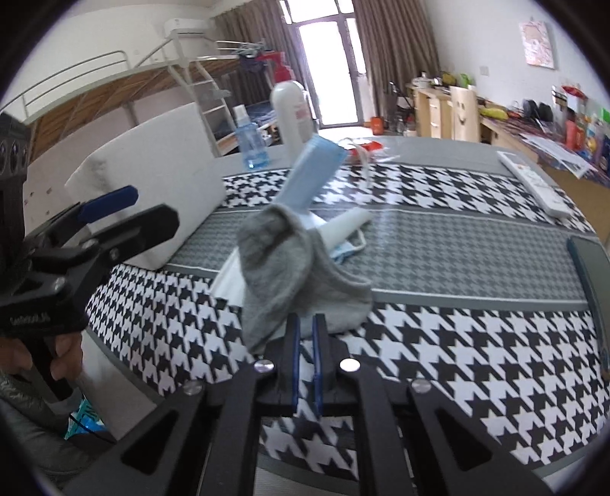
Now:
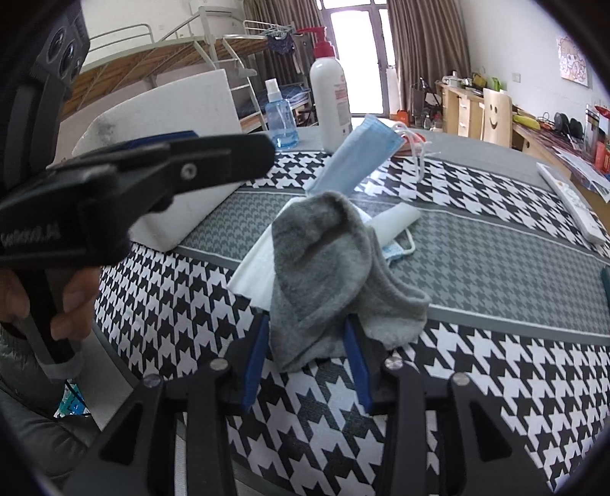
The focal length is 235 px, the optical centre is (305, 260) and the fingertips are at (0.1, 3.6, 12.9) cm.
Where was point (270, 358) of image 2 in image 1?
[243, 344]
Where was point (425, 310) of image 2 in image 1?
[369, 293]
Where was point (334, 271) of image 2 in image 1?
[286, 266]
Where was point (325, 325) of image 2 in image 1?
[283, 311]
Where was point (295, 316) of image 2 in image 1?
[259, 306]
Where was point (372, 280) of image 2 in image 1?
[319, 270]
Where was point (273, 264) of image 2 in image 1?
[240, 267]
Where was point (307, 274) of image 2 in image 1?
[265, 271]
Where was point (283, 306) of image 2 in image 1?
[249, 298]
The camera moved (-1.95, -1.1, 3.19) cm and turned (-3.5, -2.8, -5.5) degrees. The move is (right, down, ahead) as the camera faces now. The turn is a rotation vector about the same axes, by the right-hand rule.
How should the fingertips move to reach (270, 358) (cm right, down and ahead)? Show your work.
Same point in image 1: (243, 344)
Lens distortion: small
Corrected for the turn = (243, 344) rotated by (3.5, 2.8, 5.5) degrees = (249, 322)
Shift in y = 322 - 358 = -36 px
Pixels from centre = 322 - 260 = 62 px
Depth = (focal length * move down - pixels from centre * move ahead) / shift = (235 * (-1.1) - 62 * 3.19) / (-36) = (-258.5 - 197.78) / (-36) = -456.28 / (-36) = 12.7 cm
Right of the camera ~ -2.0 cm
Down from the camera ~ 5.7 cm
Offset = (right, down, depth) - fingertips = (-2.0, 5.7, 12.7) - (0.1, 3.6, 12.9) = (-2.1, 2.1, -0.2) cm
Would closing now pinch that exact spot? no
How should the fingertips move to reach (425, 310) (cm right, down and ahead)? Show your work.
Same point in image 1: (369, 293)
Lens distortion: too large to triangulate
Depth ~ 11.8 cm
Right of the camera ~ 6.8 cm
Down from the camera ~ 2.8 cm
Offset = (right, down, depth) - fingertips = (6.8, 2.8, 11.8) - (0.1, 3.6, 12.9) = (6.7, -0.8, -1.1) cm
Would closing now pinch that exact spot? no
